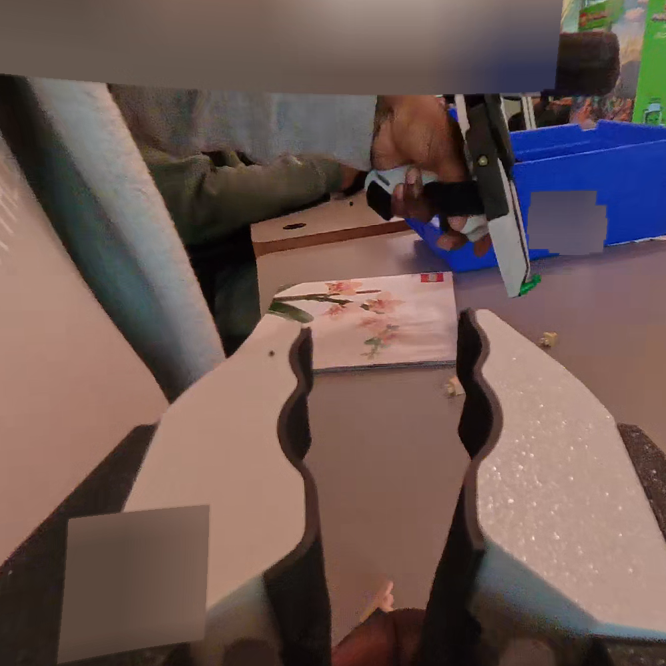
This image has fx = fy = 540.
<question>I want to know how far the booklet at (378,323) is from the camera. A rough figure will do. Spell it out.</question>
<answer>forty-five centimetres</answer>
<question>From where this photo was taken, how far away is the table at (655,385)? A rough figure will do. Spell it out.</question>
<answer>thirty centimetres</answer>
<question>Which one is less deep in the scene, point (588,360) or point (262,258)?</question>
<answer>point (588,360)</answer>
